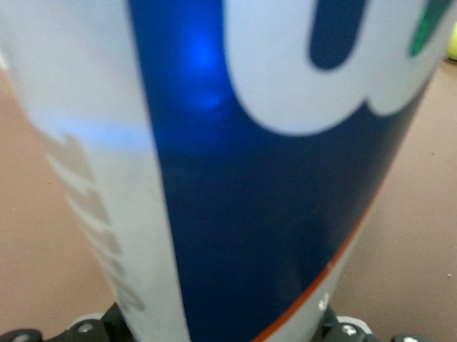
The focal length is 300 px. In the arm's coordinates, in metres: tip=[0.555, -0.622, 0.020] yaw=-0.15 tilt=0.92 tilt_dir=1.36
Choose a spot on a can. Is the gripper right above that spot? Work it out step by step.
Can: at (252, 171)
Spot straight below the gripper: (225, 322)
Offset right in the image ≈ 0.004 m
Offset up in the image ≈ -0.022 m (as if seen from straight overhead; perspective puts the point's pixel above the landing spot)
Image right, in the arm's axes = (cos(yaw), sin(yaw)) = (cos(-0.15), sin(-0.15)) = (0.989, -0.149)
Image up, in the arm's axes = (-sin(yaw), cos(yaw)) = (0.149, 0.989)
Move = offset right * image right + offset up * image up = 0.004 * (0.989, -0.149) + (-0.022) * (0.149, 0.989) = (0.001, -0.022) m
Target = tip + move = (0.555, -0.622) + (0.001, -0.022) = (0.556, -0.644) m
Length of the move = sqrt(0.001^2 + (-0.022)^2) = 0.022 m
Lined up (within 0.02 m)? 0.022 >= 0.02, so no
